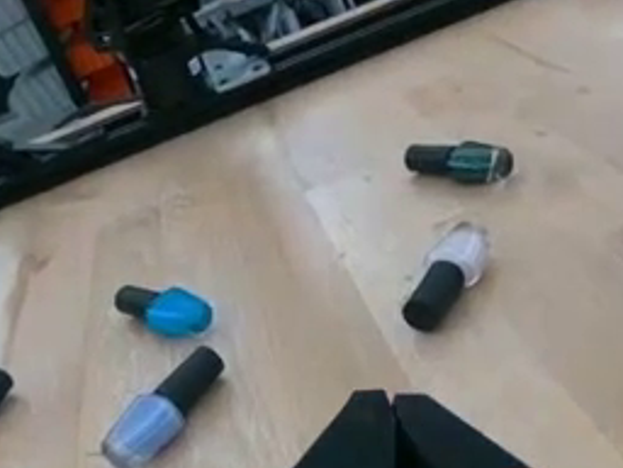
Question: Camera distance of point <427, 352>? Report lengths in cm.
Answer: 31.9 cm.

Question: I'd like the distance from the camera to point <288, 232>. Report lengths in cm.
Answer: 45.4 cm.

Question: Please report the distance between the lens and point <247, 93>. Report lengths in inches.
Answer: 26.8 in.

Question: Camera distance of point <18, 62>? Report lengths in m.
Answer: 2.489 m.

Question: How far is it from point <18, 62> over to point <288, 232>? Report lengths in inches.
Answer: 89.9 in.

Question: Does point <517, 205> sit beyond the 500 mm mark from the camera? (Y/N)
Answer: N.

